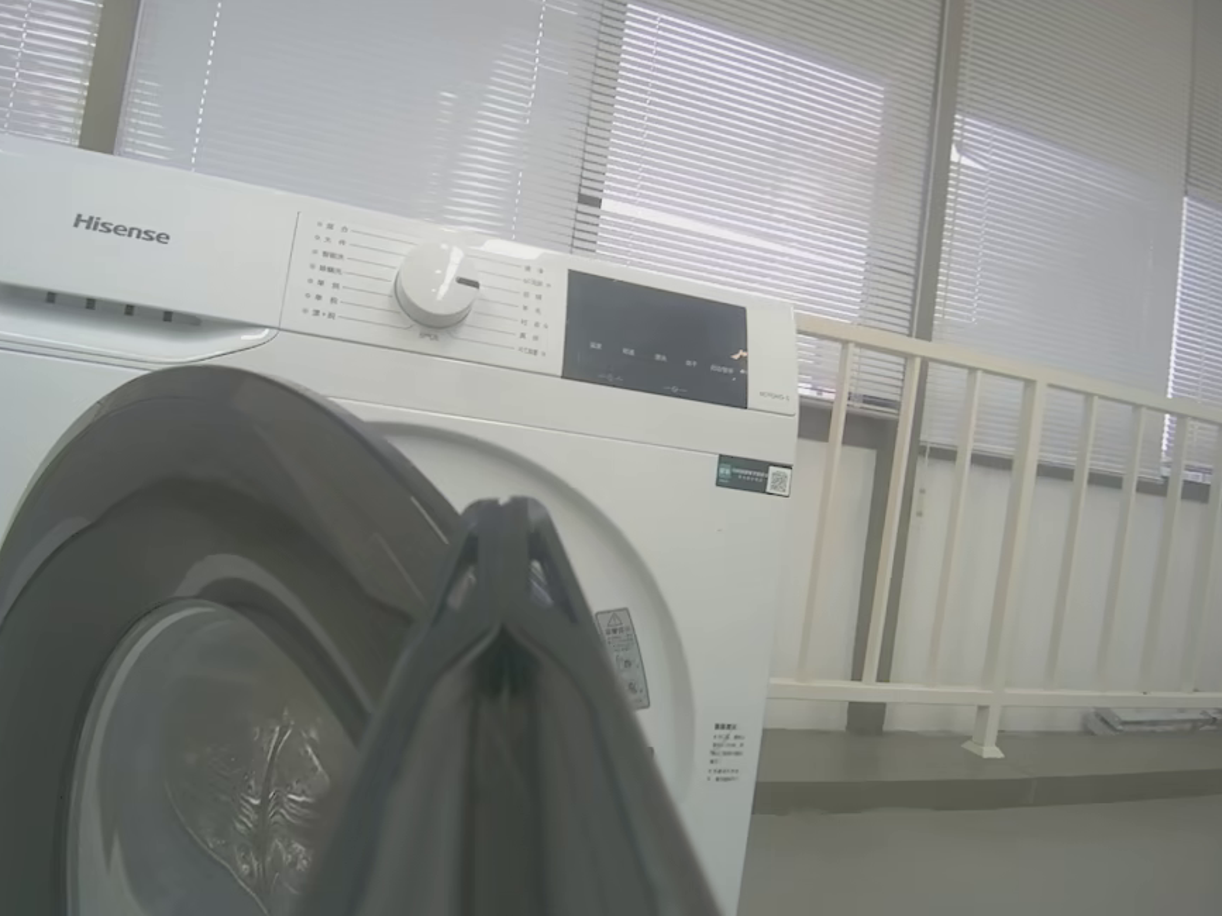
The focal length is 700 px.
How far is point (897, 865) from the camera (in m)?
1.17
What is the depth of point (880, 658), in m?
1.41
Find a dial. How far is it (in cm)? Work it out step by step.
Pixel: (439, 283)
Opposite edges: (436, 243), (436, 327)
Apparent size = 327 - 243 = 84 px
Actual size ≈ 5.5 cm
Distance from the camera = focal length * actual size / apparent size = 700 * 5.5 / 84 = 45.8 cm
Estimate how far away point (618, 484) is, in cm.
48.2
